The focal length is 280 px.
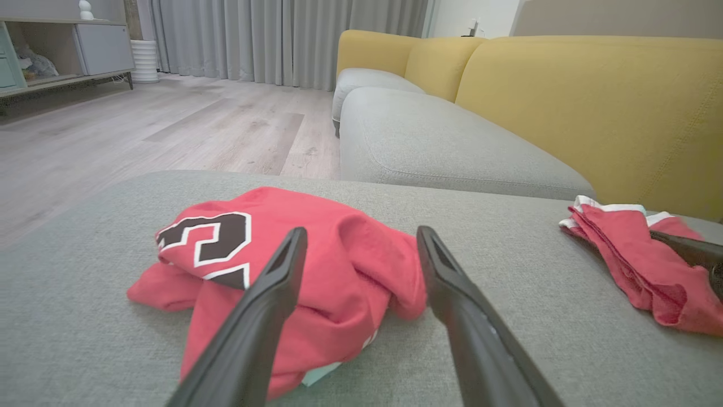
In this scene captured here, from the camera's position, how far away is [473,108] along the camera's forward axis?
4.293 feet

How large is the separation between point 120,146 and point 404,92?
136.3 cm

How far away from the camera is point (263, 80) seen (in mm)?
3250

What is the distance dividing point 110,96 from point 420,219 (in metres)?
2.715

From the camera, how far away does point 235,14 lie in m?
2.884

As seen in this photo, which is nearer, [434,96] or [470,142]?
[470,142]

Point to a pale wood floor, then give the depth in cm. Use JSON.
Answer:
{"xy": [142, 130], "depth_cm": 147.1}

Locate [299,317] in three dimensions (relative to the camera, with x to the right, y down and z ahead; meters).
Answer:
(-0.028, 0.047, 0.125)

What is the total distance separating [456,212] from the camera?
12.67 inches

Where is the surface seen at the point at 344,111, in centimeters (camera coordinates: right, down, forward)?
(-8.0, -47.4, 125.1)

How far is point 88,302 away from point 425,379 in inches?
8.60

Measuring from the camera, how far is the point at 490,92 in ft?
3.862

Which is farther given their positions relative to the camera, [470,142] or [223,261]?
[470,142]

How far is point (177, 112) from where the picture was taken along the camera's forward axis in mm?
1830

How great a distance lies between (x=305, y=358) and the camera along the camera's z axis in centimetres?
12.4

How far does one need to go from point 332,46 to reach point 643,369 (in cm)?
366.0

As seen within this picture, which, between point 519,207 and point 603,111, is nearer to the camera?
point 519,207

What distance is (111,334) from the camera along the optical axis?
15.4 cm
